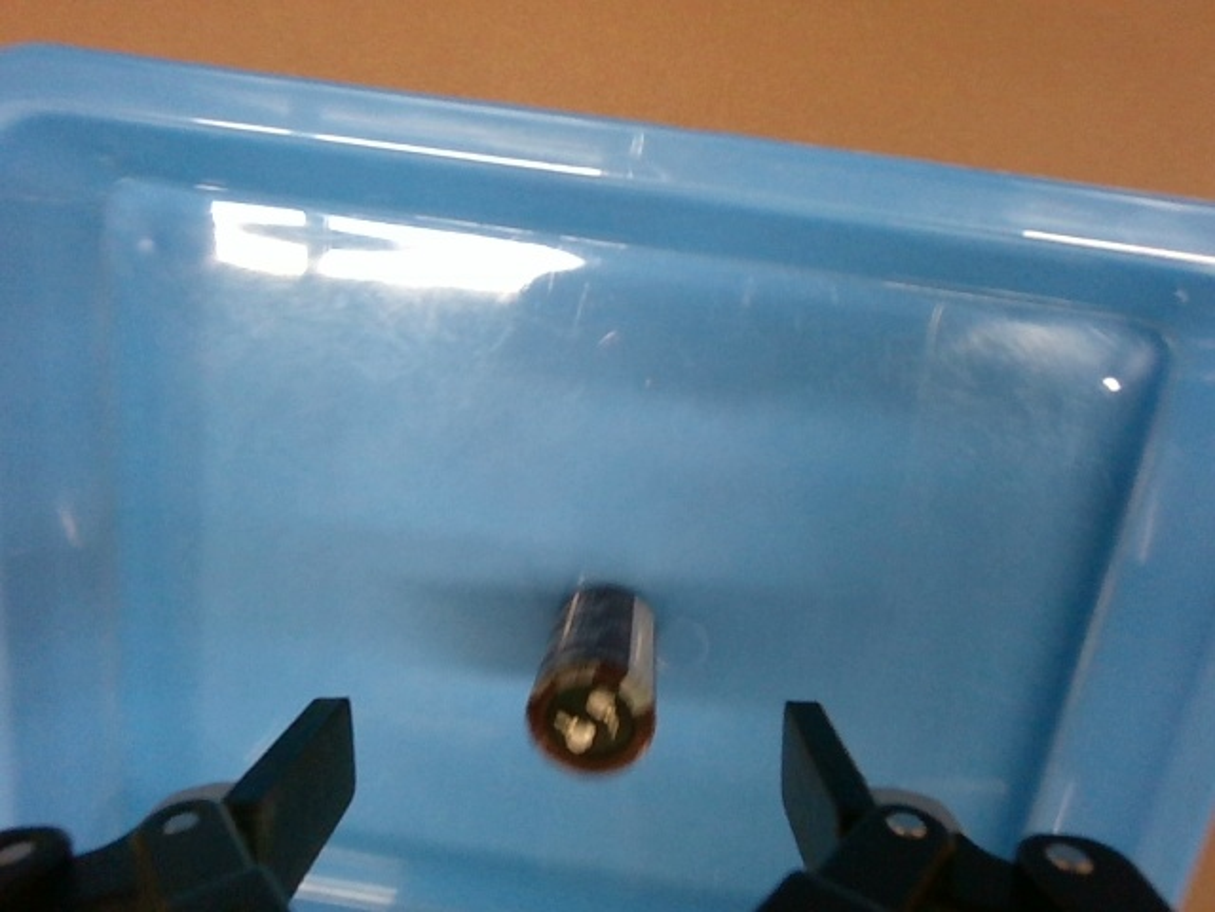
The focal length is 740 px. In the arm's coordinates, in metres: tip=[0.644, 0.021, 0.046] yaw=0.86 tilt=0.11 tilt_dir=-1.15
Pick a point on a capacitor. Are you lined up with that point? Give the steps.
Capacitor: pixel (595, 675)
Going straight down, the gripper lands at: (567, 739)
Gap right in the picture ≈ 0.006 m
Gap up in the picture ≈ 0.014 m
Picture right, in the arm's axes = (cos(yaw), sin(yaw)) = (cos(0.86), sin(0.86)) = (0.652, 0.758)
Picture up, in the arm's axes = (-sin(yaw), cos(yaw)) = (-0.758, 0.652)
Move = gap right · picture right + gap up · picture up = 0.006 · (0.652, 0.758) + 0.014 · (-0.758, 0.652) = (-0.007, 0.014) m
New position = tip + move = (0.644, 0.021) + (-0.007, 0.014) = (0.637, 0.035) m
Length of the move = √((-0.007)² + 0.014²) = 0.016 m
Lined up (within 0.02 m)? 0.016 < 0.02, so yes
